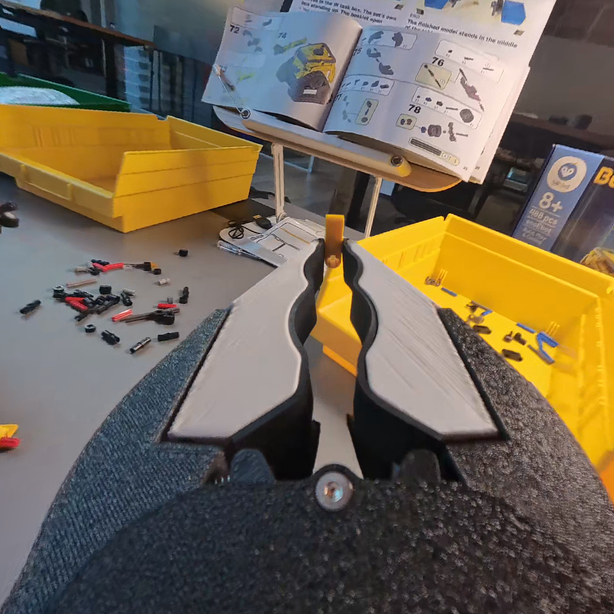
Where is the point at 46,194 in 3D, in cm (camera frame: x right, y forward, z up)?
(-33.4, 45.4, 14.9)

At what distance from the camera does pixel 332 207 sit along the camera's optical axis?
2.734m

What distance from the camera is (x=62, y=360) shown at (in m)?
0.258

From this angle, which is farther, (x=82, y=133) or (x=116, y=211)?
(x=82, y=133)

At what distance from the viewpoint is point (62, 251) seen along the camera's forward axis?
14.65 inches

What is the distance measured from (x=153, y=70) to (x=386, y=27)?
595.3 centimetres

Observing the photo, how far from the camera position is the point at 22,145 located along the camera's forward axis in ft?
1.510

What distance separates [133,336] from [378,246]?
0.225m

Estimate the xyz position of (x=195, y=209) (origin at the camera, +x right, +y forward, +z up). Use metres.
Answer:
(-0.169, 0.519, 0.153)

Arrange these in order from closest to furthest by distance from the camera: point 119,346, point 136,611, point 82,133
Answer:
1. point 136,611
2. point 119,346
3. point 82,133

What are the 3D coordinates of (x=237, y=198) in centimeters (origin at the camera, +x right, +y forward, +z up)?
(-12.3, 60.1, 20.1)

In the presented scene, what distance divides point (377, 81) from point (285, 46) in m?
0.128

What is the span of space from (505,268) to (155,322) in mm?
416

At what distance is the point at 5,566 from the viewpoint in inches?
6.52

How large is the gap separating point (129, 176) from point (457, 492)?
438 millimetres

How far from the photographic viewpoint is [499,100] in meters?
0.296

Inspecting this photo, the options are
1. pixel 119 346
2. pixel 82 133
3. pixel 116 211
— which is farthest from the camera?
pixel 82 133

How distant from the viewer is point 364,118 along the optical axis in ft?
1.058

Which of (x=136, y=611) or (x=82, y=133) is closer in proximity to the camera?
(x=136, y=611)

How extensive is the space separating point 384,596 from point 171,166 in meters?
0.479

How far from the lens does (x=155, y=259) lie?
39.3 cm

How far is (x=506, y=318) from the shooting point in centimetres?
43.2
